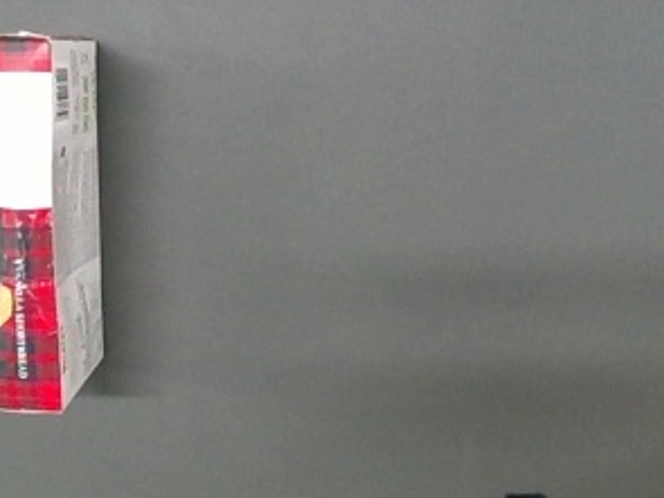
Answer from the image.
red-and-grey carton in view:
yes
